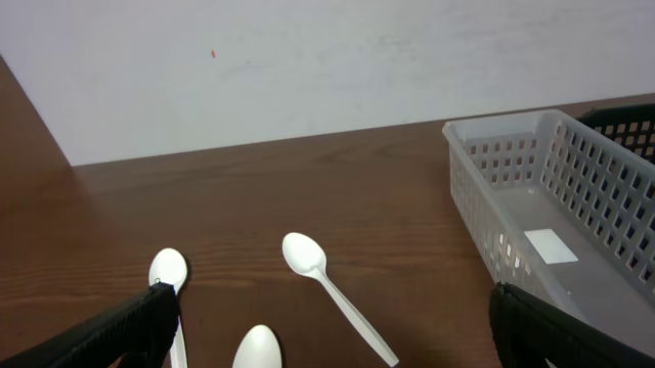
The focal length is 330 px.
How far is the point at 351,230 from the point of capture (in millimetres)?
371

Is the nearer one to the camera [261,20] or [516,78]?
[261,20]

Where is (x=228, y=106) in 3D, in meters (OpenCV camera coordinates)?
(-0.174, -0.134, 0.572)

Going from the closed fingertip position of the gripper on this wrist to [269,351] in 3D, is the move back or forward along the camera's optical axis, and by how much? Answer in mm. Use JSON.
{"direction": "forward", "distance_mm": 158}

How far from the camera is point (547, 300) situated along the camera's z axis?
0.176 meters

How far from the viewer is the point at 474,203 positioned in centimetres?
30.2

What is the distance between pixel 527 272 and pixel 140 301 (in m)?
0.205

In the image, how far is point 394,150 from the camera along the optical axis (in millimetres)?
516

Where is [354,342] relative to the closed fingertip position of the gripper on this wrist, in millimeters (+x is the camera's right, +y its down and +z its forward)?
(20, 89, 162)

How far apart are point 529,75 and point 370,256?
431mm

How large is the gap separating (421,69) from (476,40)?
91 mm

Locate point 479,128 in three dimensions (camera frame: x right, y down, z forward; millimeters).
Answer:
(163, -61, 360)

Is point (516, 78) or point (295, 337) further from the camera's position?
point (516, 78)

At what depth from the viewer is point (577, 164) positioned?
1.044 ft

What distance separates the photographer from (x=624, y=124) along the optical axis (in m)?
0.355

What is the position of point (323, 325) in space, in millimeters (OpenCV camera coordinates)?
(-5, 116, 273)

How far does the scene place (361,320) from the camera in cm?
27.2

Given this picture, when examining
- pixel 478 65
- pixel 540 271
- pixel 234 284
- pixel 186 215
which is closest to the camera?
pixel 540 271

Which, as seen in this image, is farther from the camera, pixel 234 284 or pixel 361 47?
pixel 361 47

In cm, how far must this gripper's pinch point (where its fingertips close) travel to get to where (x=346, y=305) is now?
20.4

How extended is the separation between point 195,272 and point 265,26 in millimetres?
369

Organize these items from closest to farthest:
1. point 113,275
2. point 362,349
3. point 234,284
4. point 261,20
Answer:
point 362,349 → point 234,284 → point 113,275 → point 261,20

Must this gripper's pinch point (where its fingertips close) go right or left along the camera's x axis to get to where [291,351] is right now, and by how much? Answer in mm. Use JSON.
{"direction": "left", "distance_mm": 29}

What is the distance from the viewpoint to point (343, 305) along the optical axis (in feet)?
0.939

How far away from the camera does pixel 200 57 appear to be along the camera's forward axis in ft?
1.730

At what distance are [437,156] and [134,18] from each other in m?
0.499

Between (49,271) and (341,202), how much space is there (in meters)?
0.348
